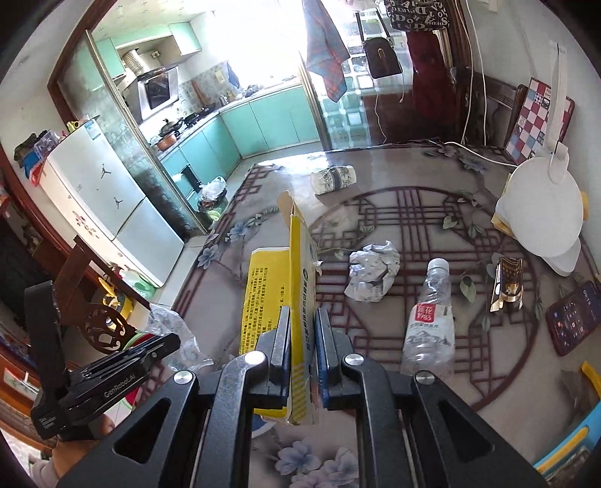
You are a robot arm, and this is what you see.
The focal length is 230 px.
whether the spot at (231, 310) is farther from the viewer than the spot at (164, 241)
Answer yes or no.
no
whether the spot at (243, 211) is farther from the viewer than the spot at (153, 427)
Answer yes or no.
yes
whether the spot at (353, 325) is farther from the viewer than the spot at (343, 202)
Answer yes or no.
no
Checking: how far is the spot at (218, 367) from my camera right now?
approx. 31.2 cm
